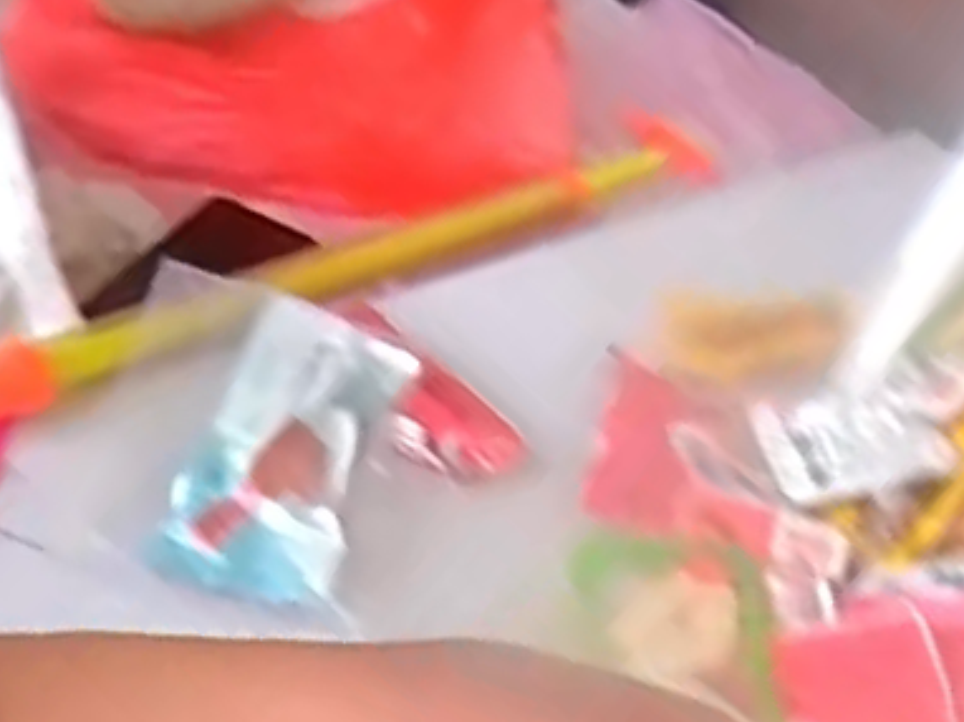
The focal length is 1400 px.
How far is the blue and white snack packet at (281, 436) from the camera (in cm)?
64.0
